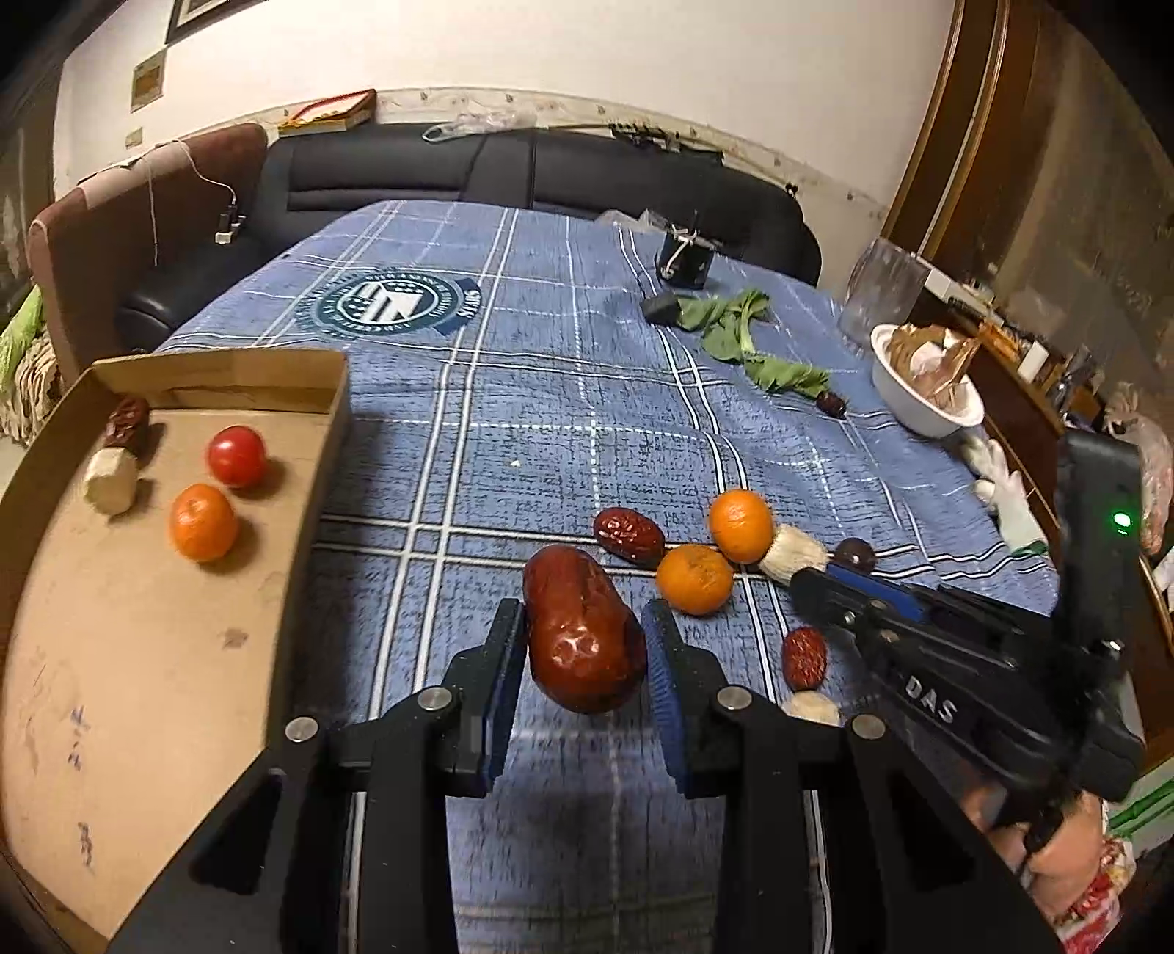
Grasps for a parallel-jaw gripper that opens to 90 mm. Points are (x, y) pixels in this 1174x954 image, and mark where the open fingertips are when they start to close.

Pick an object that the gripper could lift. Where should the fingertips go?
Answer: [[186, 520], [308, 438]]

